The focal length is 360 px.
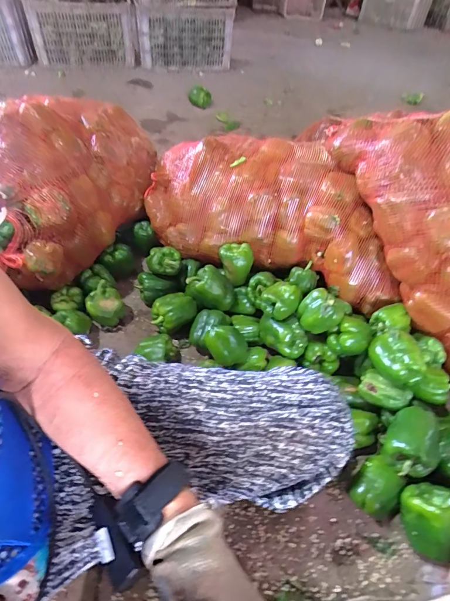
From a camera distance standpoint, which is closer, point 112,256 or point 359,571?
point 359,571

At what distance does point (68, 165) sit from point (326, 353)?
0.719 metres

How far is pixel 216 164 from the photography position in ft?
3.068

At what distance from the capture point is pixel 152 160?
1097 millimetres

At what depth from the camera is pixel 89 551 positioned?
0.371 meters

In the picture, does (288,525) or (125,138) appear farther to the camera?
(125,138)

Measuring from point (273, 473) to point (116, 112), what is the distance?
110.3 centimetres

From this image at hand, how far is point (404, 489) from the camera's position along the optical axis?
641 millimetres

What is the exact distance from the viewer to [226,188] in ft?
2.848

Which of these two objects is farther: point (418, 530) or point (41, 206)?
point (41, 206)

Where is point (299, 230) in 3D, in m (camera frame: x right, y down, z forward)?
(0.186, -0.173, 0.890)

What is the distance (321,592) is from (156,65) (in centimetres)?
219.8

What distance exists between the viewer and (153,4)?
164.0cm

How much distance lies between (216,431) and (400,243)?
1.874 feet

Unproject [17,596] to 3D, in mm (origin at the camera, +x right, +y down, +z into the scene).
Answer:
(-149, 212, 257)

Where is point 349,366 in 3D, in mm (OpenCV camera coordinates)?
(326, 173, 939)

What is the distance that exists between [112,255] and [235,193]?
359 mm

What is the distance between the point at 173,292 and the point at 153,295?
51mm

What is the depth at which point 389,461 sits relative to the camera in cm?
65.3

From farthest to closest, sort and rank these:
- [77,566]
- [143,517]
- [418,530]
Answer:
[418,530]
[77,566]
[143,517]

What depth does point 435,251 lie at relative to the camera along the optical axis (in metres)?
0.675

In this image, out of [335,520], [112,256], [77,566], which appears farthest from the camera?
[112,256]

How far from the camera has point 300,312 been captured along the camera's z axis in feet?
2.502
